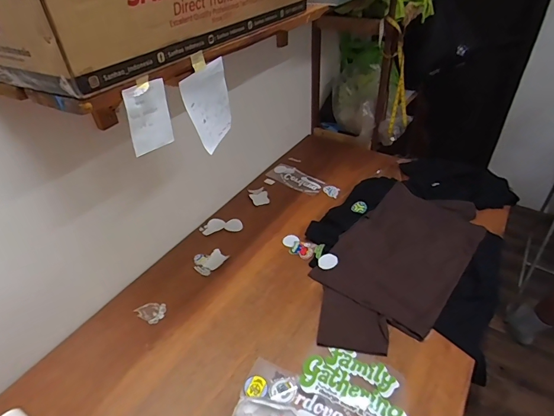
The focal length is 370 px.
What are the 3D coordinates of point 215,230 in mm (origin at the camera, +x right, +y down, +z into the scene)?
(-211, 78, 1263)

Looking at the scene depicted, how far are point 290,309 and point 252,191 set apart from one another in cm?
56.2

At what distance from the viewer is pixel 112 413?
31.94 inches

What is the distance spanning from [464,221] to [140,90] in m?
1.129

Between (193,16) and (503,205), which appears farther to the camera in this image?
(503,205)

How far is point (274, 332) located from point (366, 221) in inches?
19.71

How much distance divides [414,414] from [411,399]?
0.032m

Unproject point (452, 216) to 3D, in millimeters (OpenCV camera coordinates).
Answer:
(597, 29, 1250)

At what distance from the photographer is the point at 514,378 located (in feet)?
5.414

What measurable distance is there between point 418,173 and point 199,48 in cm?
109.8

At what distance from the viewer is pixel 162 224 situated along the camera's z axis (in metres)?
1.183

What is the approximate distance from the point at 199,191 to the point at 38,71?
854 millimetres

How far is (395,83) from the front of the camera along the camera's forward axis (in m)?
1.503

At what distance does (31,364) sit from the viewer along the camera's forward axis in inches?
37.04

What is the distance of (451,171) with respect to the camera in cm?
139.3

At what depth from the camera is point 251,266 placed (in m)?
1.130

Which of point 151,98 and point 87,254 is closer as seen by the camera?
point 151,98

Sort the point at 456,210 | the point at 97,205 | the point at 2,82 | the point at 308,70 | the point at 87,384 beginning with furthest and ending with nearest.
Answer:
the point at 308,70 > the point at 456,210 > the point at 97,205 > the point at 87,384 > the point at 2,82

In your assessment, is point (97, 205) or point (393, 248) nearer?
point (97, 205)

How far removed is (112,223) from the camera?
105.5cm

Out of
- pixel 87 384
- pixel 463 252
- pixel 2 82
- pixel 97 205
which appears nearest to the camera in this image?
pixel 2 82

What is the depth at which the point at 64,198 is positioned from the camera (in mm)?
936

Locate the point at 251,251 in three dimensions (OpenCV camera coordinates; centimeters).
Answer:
(-8.1, 14.1, 118.9)
